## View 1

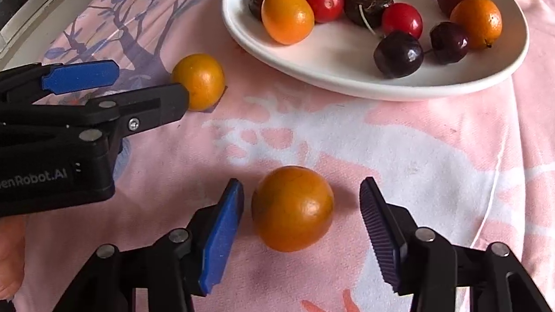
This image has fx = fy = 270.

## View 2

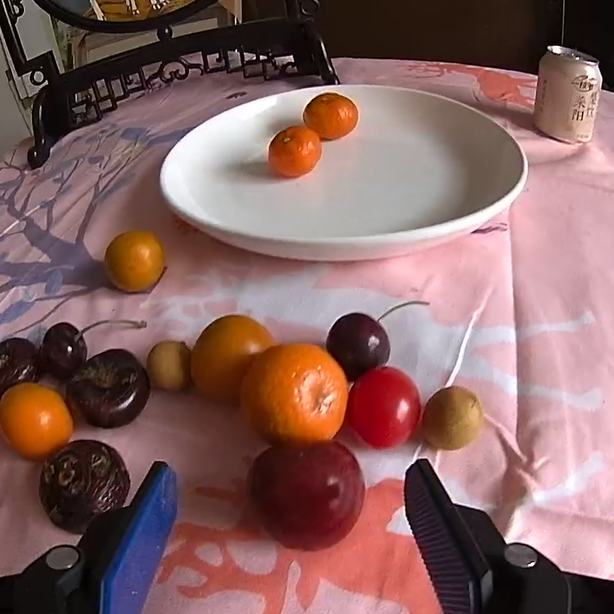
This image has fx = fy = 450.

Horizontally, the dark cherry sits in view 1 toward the right.
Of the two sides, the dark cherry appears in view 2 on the left.
